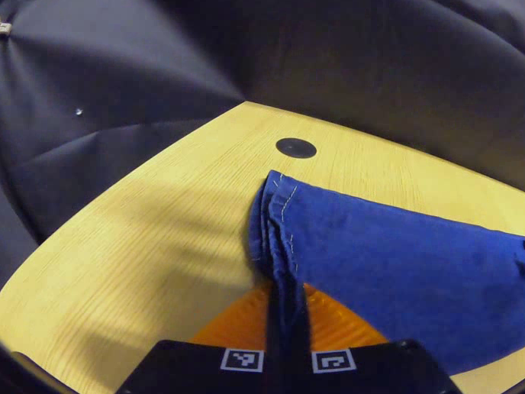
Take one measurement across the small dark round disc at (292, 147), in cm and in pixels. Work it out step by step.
Actual span ≈ 5.6 cm
Endpoints: (275, 146), (316, 150)
Span in the image = √((316 − 275)² + (150 − 146)²) = 41 px
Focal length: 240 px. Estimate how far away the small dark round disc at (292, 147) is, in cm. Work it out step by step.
Depth = focal length × actual span ÷ span in the image = 240 × 5.6 ÷ 41 = 32.8 cm
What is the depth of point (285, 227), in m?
0.196
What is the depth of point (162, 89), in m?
0.344
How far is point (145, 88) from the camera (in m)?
0.328
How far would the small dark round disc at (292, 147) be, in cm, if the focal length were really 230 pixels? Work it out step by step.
Depth = focal length × actual span ÷ span in the image = 230 × 5.6 ÷ 41 = 31.4 cm
